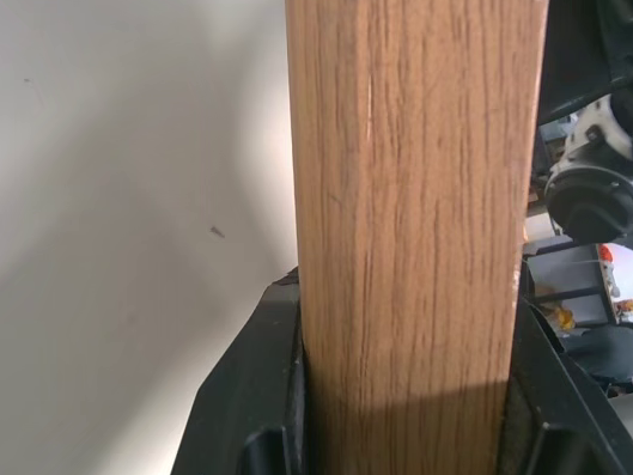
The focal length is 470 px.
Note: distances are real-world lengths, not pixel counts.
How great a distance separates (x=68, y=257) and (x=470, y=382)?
0.408 ft

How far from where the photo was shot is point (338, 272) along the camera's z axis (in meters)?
0.059

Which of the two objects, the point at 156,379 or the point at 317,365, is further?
the point at 156,379

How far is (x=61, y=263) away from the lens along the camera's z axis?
0.140m

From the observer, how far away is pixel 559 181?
31.5 cm

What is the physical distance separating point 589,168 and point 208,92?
0.786 feet

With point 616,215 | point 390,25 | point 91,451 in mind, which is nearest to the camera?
point 390,25

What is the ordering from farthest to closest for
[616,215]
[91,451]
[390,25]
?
[616,215], [91,451], [390,25]

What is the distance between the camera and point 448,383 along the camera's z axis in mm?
60

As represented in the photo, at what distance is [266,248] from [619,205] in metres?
0.231

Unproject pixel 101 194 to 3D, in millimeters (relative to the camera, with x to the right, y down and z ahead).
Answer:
(-69, -14, 156)

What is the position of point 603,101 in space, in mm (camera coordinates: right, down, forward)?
(167, -80, 267)

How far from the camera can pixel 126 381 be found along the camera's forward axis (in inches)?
5.72

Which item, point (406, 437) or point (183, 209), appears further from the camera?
point (183, 209)

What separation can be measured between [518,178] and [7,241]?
129 mm

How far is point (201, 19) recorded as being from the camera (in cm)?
21.4

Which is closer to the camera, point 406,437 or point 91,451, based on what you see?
point 406,437

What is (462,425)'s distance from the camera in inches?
2.43

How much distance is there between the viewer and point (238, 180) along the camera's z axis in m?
0.210

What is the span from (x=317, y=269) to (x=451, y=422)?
0.027 m

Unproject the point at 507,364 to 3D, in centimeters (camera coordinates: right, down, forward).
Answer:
(2.5, 1.7, 6.1)

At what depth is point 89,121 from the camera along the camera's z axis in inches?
6.19
